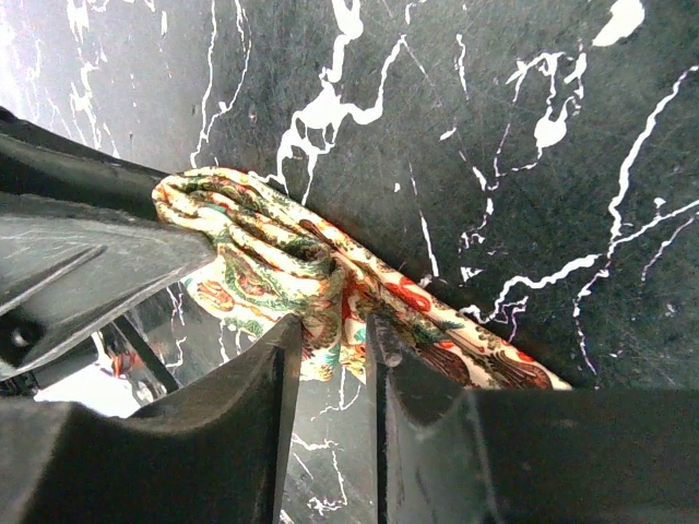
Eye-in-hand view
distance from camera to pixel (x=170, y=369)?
32 centimeters
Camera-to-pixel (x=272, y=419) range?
11 centimeters
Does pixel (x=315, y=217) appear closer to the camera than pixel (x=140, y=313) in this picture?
yes
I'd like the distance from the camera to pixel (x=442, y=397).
8 centimeters
